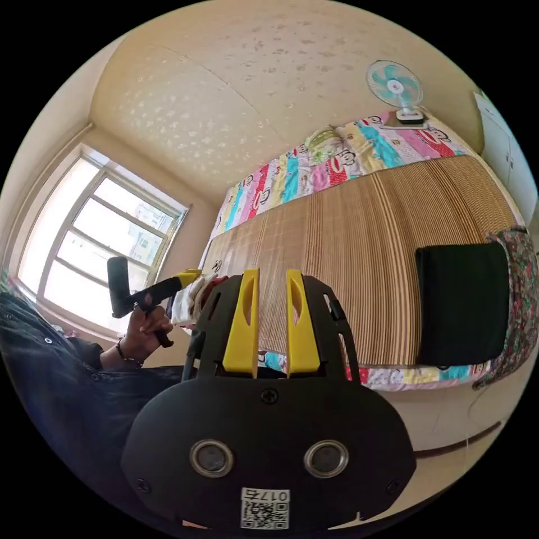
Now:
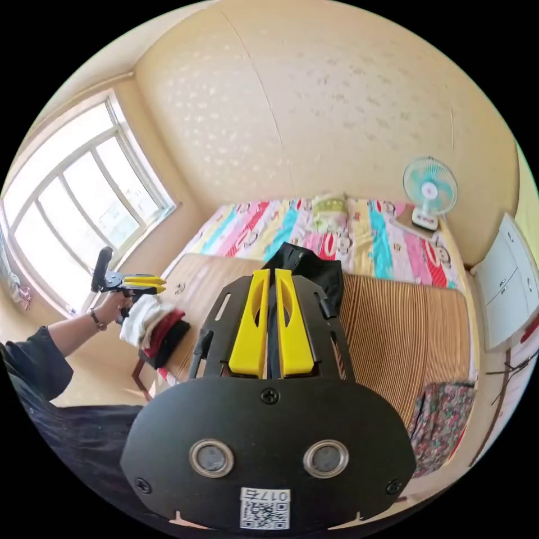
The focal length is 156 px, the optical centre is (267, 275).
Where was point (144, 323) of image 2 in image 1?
[190, 294]
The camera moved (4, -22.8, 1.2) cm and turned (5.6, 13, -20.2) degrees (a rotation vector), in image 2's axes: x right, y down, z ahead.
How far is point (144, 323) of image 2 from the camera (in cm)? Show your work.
Match in image 1: (190, 294)
Lens distortion: too large to triangulate
Depth by eye ≈ 58.3 cm
